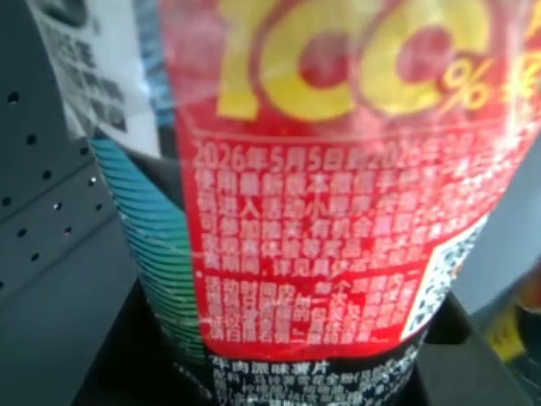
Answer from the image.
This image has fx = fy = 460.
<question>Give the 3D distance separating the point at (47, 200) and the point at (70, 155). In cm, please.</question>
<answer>2.8 cm</answer>
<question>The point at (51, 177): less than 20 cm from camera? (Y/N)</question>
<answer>N</answer>
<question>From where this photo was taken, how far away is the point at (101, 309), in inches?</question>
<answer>10.3 in</answer>
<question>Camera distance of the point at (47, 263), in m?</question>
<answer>0.267 m</answer>
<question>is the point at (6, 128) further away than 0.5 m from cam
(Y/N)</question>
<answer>N</answer>
